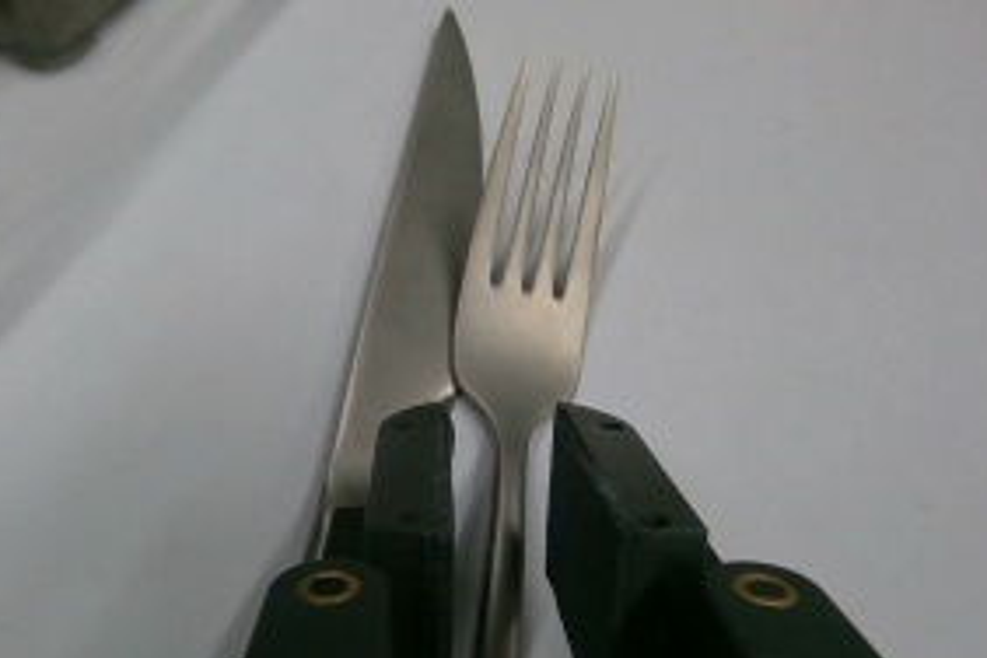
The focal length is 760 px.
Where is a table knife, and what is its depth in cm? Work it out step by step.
Location: (414, 264)
Endpoints: (369, 282), (454, 302)
Size in pixels = √((454 − 369)² + (302 − 282)²) = 87 px
Physical size ≈ 1.6 cm
Depth = focal length × physical size ÷ size in pixels = 760 × 1.6 ÷ 87 = 14.0 cm
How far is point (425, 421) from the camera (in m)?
0.099
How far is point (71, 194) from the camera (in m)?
0.152
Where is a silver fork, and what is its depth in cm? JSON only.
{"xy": [544, 264], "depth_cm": 14.4}
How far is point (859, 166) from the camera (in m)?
0.164
